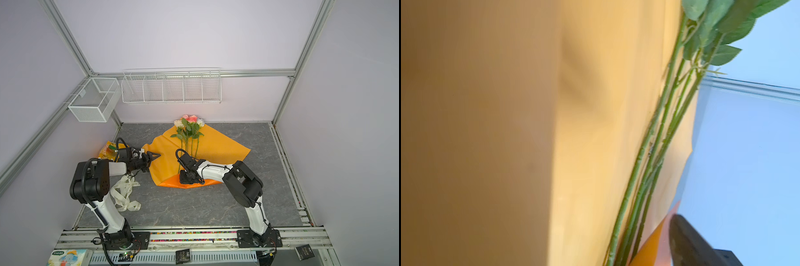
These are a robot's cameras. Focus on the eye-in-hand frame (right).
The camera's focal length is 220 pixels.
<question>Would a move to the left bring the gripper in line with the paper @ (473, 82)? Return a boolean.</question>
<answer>true</answer>
